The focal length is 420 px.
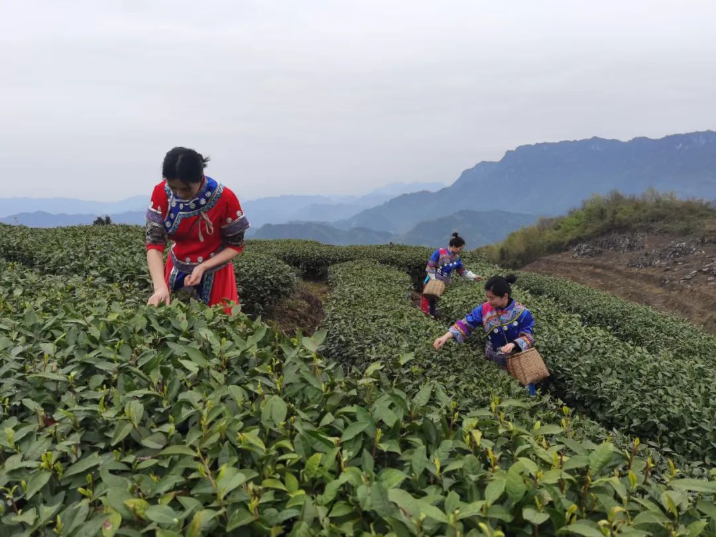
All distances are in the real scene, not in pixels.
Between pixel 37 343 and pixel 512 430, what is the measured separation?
2.33 meters

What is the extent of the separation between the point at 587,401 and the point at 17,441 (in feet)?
15.6

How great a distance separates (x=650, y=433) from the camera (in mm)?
3826

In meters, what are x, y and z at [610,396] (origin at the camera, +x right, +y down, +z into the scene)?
(2.52, 1.28, 4.21)

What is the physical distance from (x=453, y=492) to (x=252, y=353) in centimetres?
118

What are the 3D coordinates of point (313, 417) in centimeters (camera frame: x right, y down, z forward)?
(-17, 59, 167)

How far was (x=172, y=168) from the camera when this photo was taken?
2.79 m

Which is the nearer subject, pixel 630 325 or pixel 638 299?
pixel 630 325

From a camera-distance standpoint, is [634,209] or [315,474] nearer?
[315,474]

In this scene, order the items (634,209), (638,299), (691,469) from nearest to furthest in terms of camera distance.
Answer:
(691,469)
(638,299)
(634,209)

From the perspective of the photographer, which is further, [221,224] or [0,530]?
[221,224]

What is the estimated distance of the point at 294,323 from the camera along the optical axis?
7.46m

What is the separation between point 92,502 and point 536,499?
132 centimetres

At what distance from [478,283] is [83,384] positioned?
7.55m

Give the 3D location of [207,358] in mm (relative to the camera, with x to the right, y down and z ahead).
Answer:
(-731, 438, 2045)

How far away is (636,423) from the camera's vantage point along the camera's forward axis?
12.3ft

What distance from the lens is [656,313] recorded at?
7930mm

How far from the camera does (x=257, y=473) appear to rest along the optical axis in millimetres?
1325

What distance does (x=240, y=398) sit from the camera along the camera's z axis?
5.46 feet

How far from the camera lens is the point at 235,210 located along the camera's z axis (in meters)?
3.29

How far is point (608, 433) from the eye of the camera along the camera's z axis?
3285mm

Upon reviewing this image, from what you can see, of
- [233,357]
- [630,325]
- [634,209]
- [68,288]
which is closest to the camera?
[233,357]

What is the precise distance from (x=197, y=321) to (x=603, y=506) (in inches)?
82.6
